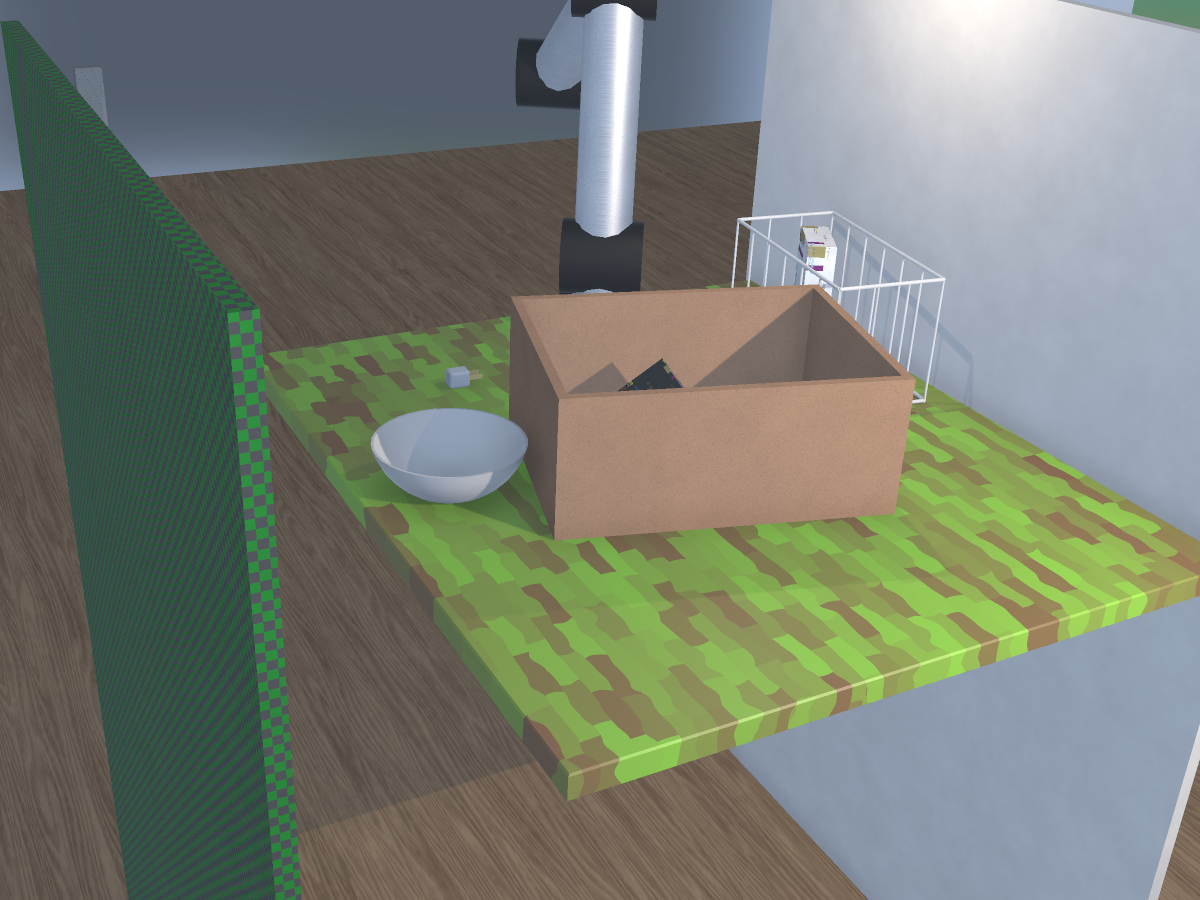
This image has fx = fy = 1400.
(1) camera to the charger at (460, 377) distance pls
Use a full sentence.
Solution: The charger at (460, 377) appears at a camera distance of 187cm.
(2) What is the Euclidean distance between the charger at (460, 377) and the bowl at (449, 453)? Use a full sentence.
Solution: A straight line from the charger at (460, 377) to the bowl at (449, 453) would be 22cm long.
(3) Quick one: pixel (498, 484) nearer the lens than pixel (731, 727)? (yes/no)
Solution: No
(4) How much more depth does pixel (680, 281) have than pixel (578, 438)? Use a full sentence.
Solution: With pixel (578, 438) set to zero depth, pixel (680, 281) sits at 347cm.
(5) Which one is less deep in the scene, pixel (839, 386) or pixel (724, 330)? Use a full sentence.
Solution: Weighing pixel (839, 386) against pixel (724, 330) for camera distance, the nearer is pixel (839, 386).
